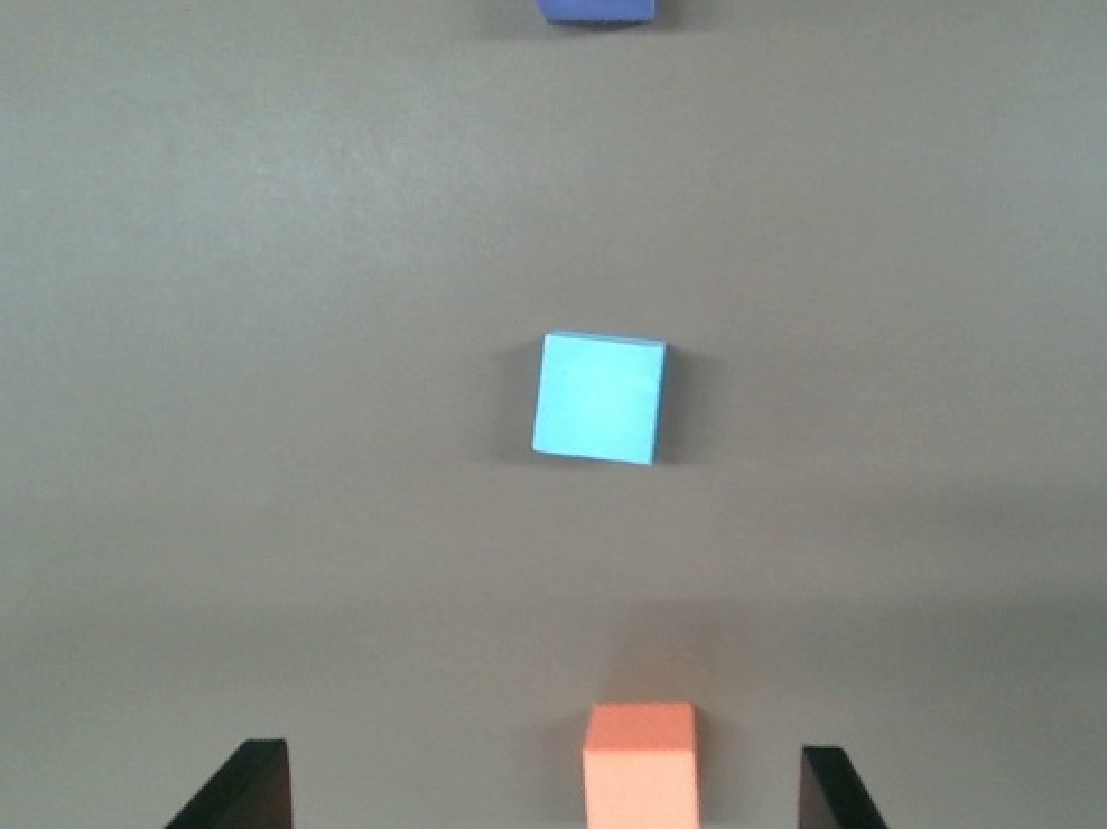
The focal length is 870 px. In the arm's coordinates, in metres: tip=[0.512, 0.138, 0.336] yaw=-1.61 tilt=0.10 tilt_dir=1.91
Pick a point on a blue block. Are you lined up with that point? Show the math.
Blue block: pixel (597, 406)
Spot straight below the gripper: (638, 463)
Error right in the picture ~ -0.018 m
Error up in the picture ~ 0.039 m
Picture right, in the arm's axes = (cos(yaw), sin(yaw)) = (cos(-1.61), sin(-1.61)) = (-0.039, -0.999)
Picture up, in the arm's axes = (-sin(yaw), cos(yaw)) = (0.999, -0.039)
Move = error right * picture right + error up * picture up = -0.018 * (-0.039, -0.999) + 0.039 * (0.999, -0.039) = (0.040, 0.016) m
Goal = tip + move = (0.512, 0.138) + (0.040, 0.016) = (0.552, 0.154) m
Distance to move = sqrt(0.040**2 + 0.016**2) = 0.043 m
Lined up (within 0.02 m)? 0.043 >= 0.02, so no
